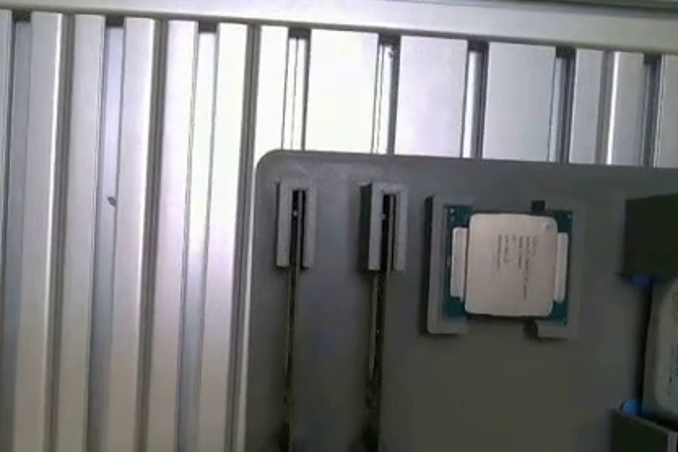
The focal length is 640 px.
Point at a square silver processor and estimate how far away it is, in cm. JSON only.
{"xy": [508, 257], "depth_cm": 26.4}
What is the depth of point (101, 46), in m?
0.276
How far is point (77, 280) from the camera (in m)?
0.279
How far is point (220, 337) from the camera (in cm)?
28.2
